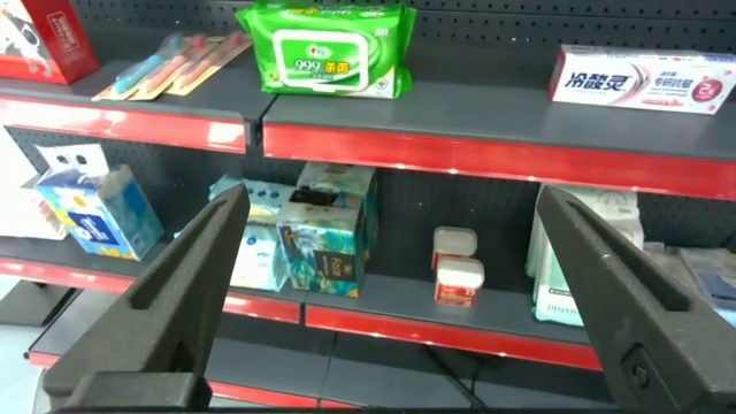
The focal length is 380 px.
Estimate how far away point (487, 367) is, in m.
1.041
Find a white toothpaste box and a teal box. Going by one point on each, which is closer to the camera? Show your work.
White toothpaste box: at (681, 81), depth ≈ 42.4 cm
Teal box: at (100, 206), depth ≈ 77.5 cm
Depths: 42.4 < 77.5
Closer: white toothpaste box
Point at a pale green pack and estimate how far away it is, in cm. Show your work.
Pixel: (330, 47)
Edges: (254, 48), (405, 52)
Size in pixels = √((405 − 254)² + (52 − 48)²) = 151 px
Physical size ≈ 18.9 cm
Depth = focal length × physical size ÷ size in pixels = 380 × 18.9 ÷ 151 = 47.6 cm
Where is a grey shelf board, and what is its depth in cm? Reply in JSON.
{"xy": [476, 99], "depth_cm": 48.2}
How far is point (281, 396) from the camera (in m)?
1.025
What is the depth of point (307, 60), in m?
0.463
